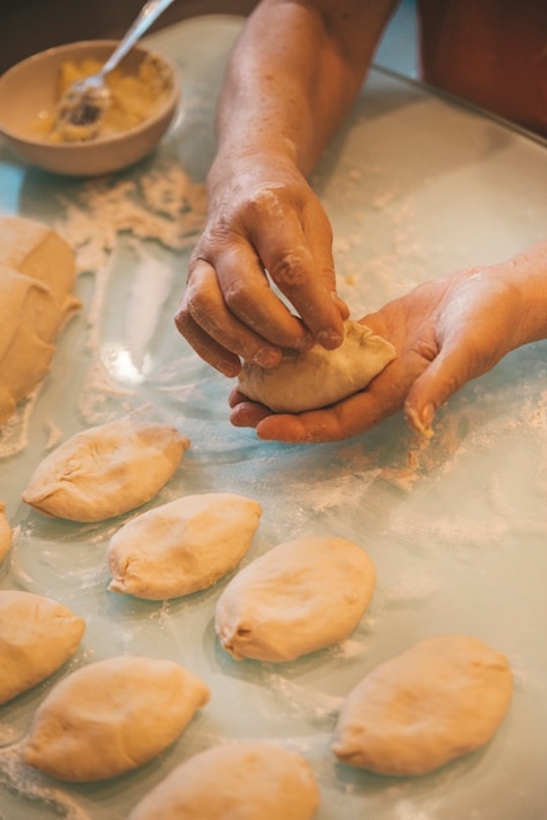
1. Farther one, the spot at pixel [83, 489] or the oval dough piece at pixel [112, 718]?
spot at pixel [83, 489]
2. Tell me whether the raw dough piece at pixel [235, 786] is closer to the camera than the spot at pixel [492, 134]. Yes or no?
Yes.
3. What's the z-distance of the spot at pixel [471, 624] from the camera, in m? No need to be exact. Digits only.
0.65
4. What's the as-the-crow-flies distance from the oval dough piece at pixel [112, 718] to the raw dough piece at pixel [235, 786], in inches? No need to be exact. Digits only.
3
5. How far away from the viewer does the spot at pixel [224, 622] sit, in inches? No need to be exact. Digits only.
25
